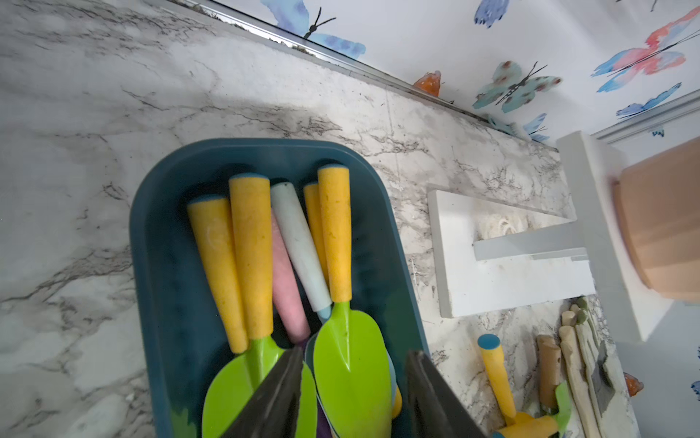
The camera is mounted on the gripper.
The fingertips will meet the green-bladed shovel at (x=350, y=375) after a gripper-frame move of 0.1 inches to the left, 3.9 inches down and 2.4 inches forward.
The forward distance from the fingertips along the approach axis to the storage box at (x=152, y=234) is 1.9 inches.
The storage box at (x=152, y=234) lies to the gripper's left.
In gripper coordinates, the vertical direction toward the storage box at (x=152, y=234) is up.
